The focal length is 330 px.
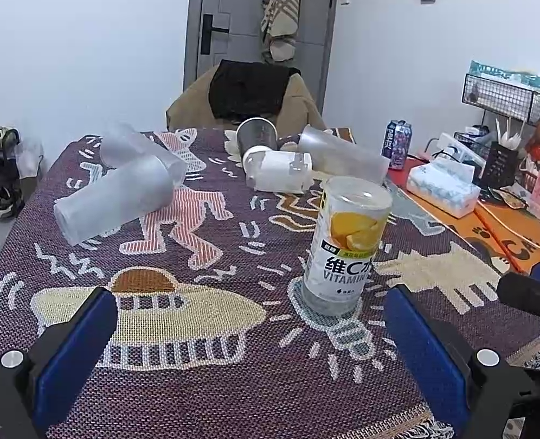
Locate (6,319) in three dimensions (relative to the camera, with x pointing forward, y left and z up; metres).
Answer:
(0.230, 0.243, -0.100)

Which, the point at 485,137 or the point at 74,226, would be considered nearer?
the point at 74,226

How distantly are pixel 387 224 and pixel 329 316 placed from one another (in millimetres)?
248

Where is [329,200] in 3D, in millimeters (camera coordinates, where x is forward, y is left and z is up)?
(278, -50, 16)

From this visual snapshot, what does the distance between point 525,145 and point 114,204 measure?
99.1cm

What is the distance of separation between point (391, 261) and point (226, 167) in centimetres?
37.0

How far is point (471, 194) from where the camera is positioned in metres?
0.58

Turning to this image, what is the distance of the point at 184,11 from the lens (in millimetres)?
1559

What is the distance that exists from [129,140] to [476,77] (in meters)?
0.98

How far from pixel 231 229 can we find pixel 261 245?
0.05 metres

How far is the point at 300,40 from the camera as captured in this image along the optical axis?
6.038ft

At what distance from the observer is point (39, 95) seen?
4.899 feet

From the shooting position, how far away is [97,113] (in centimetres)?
168.8

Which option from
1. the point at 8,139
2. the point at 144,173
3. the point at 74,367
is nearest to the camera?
the point at 74,367

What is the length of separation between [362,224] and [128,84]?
1824 mm

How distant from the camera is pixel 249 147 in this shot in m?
0.61

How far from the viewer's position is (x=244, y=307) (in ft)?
1.08

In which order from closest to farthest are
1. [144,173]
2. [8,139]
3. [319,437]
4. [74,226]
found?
1. [319,437]
2. [74,226]
3. [144,173]
4. [8,139]

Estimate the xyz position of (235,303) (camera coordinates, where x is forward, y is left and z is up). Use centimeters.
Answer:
(33.4, 3.4, -8.6)

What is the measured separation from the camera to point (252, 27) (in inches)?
67.65

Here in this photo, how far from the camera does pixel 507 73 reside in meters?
0.75

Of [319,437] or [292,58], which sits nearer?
[319,437]

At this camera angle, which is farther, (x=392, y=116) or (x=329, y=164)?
(x=392, y=116)
